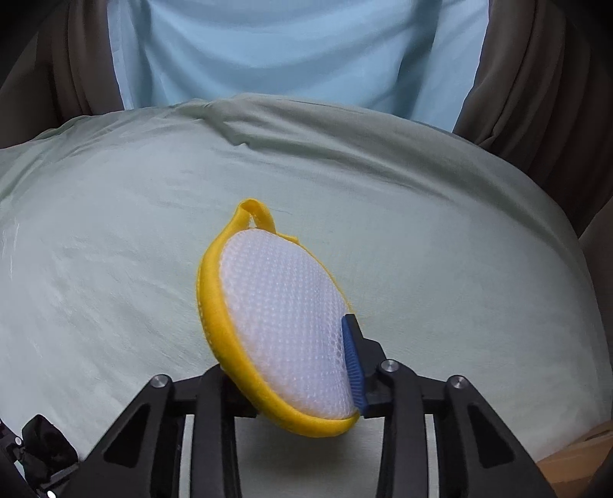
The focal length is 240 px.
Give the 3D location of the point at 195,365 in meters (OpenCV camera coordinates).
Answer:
(-0.064, 0.061, 0.116)

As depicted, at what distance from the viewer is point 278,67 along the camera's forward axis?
1.569 ft

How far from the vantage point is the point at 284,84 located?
0.517 metres

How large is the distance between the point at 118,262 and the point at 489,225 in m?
0.388

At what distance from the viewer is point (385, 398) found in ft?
0.222

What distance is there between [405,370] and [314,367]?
35 mm

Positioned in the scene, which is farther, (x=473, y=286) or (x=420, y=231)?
(x=420, y=231)

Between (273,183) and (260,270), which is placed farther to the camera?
(273,183)

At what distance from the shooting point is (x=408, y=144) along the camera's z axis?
0.269 m

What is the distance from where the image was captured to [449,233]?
204 mm

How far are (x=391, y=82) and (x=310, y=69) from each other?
0.220 metres

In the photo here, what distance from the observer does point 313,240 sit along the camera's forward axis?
0.597 feet

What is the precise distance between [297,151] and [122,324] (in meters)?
0.250

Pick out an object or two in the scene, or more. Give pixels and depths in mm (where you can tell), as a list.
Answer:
- pale green sheet (422,230): 202 mm
- sock (42,444)

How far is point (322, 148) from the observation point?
0.258 metres

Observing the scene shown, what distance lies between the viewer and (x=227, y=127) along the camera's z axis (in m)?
0.282

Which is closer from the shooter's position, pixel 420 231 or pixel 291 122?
pixel 420 231

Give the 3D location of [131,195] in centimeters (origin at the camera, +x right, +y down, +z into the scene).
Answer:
(-18.9, -7.0, 19.6)
